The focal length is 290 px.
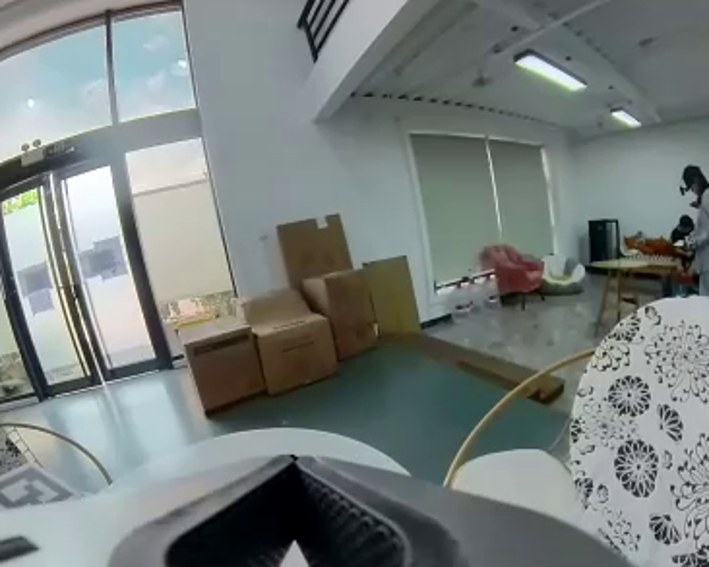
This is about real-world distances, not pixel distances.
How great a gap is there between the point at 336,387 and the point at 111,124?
335.6 centimetres

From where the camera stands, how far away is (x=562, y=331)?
2813 mm

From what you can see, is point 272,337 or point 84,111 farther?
point 84,111

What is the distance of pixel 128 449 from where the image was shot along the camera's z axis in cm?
128.5

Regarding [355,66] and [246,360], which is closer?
[246,360]

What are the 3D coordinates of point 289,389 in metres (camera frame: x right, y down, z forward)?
(-0.442, 0.749, 1.933)

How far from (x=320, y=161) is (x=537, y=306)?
3.229 metres

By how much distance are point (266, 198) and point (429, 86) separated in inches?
88.55

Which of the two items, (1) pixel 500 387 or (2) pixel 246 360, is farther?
(2) pixel 246 360

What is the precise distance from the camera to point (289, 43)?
9.097ft

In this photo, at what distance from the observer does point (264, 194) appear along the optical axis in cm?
279.9

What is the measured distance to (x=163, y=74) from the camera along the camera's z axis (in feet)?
7.946

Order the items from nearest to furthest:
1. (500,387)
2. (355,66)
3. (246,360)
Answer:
(500,387), (246,360), (355,66)

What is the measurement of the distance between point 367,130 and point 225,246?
2.048m

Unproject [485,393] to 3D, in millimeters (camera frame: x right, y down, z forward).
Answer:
(761, 607, 1579)

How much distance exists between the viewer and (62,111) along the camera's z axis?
1.969 metres

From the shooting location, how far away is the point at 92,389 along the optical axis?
2.193 meters

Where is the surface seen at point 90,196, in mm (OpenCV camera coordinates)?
(-2623, -980, 2217)

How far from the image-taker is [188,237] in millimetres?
2708

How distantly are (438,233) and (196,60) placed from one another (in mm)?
3413

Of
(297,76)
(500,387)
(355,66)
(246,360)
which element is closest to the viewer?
(500,387)

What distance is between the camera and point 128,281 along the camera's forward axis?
245.5 centimetres

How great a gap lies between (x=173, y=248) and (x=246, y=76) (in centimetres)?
197.9
